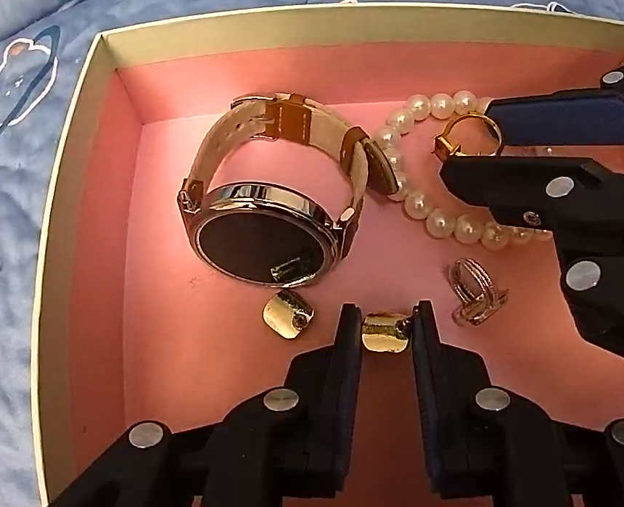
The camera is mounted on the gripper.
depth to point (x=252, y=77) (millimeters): 142
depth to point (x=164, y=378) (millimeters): 128
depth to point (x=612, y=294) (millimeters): 65
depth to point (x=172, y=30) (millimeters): 119
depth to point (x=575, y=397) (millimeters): 121
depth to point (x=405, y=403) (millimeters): 125
